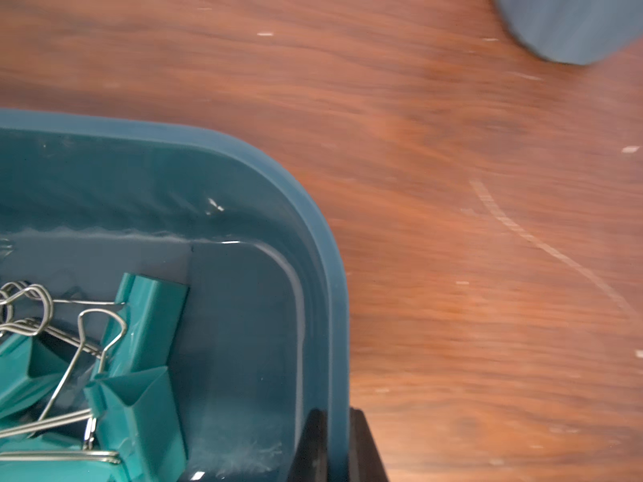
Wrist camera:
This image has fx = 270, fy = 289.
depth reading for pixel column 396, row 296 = 0.15m
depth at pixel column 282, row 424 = 0.13m
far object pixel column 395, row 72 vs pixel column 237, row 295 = Pixel column 395, row 72
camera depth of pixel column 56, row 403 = 0.12m
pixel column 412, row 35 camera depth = 0.18m
